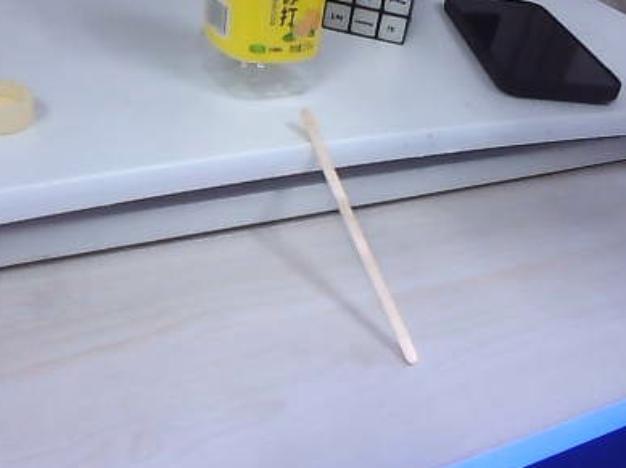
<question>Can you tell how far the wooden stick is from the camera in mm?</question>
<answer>337 mm</answer>
